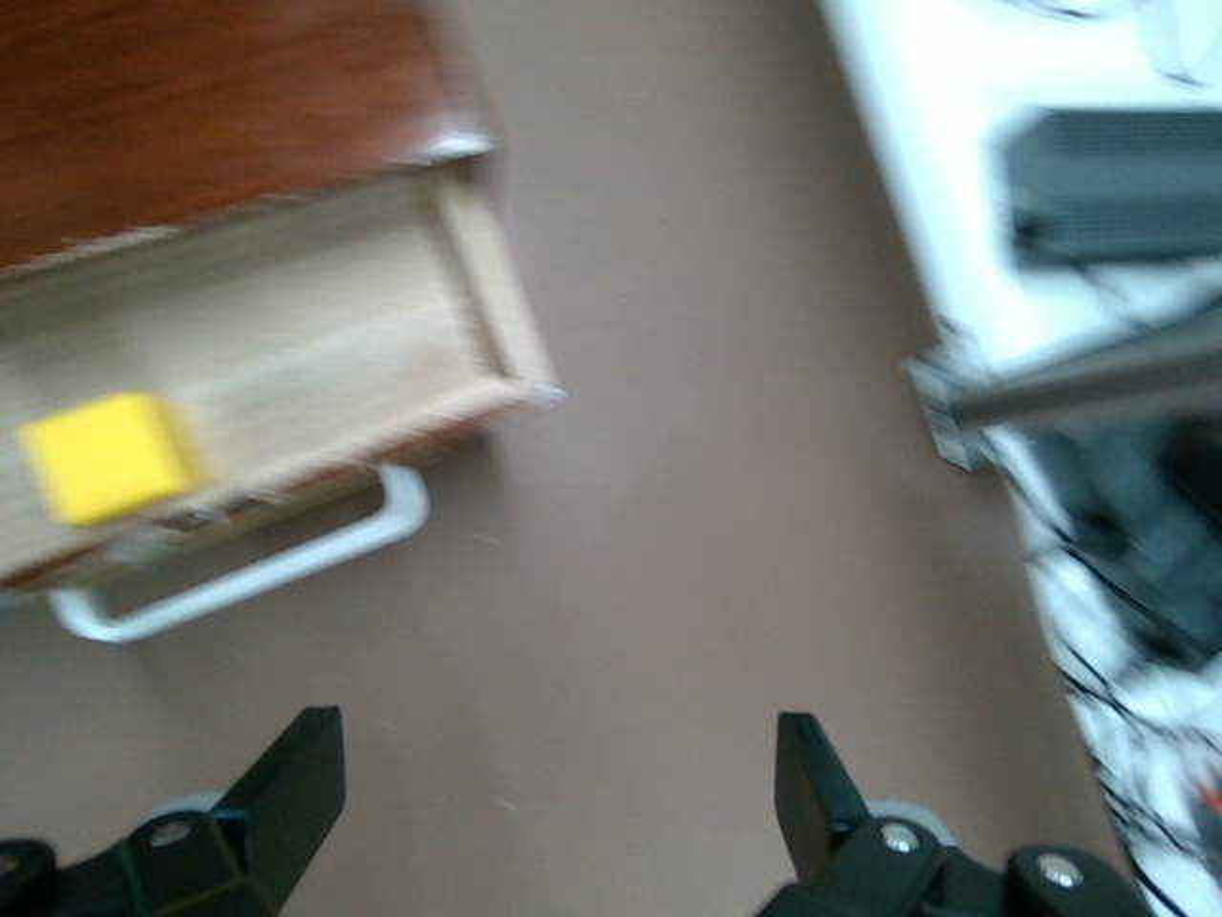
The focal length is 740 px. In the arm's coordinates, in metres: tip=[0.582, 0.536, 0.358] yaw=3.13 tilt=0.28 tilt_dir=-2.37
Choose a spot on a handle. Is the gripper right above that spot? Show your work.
Handle: at (405, 511)
Going straight down, the gripper lands at: (494, 586)
Gap right in the picture ≈ -0.051 m
Gap up in the picture ≈ 0.051 m
Picture right, in the arm's axes = (cos(yaw), sin(yaw)) = (cos(3.13), sin(3.13)) = (-1.000, 0.012)
Picture up, in the arm's axes = (-sin(yaw), cos(yaw)) = (-0.012, -1.000)
Move = gap right · picture right + gap up · picture up = -0.051 · (-1.000, 0.012) + 0.051 · (-0.012, -1.000) = (0.050, -0.052) m
Goal = tip + move = (0.582, 0.536) + (0.050, -0.052) = (0.632, 0.484) m
Distance to move = √(0.050² + (-0.052)²) = 0.072 m
Lined up (within 0.02 m)? 0.072 ≥ 0.02, so no
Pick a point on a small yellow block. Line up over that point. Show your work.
Small yellow block: at (107, 457)
Going straight down, the gripper lands at: (494, 586)
Gap right in the picture ≈ -0.176 m
Gap up in the picture ≈ 0.076 m
Picture right, in the arm's axes = (cos(yaw), sin(yaw)) = (cos(3.13), sin(3.13)) = (-1.000, 0.012)
Picture up, in the arm's axes = (-sin(yaw), cos(yaw)) = (-0.012, -1.000)
Move = gap right · picture right + gap up · picture up = -0.176 · (-1.000, 0.012) + 0.076 · (-0.012, -1.000) = (0.175, -0.078) m
Goal = tip + move = (0.582, 0.536) + (0.175, -0.078) = (0.757, 0.458) m
Distance to move = √(0.175² + (-0.078)²) = 0.192 m
Lined up to begin with (within 0.02 m)? 0.192 ≥ 0.02, so no
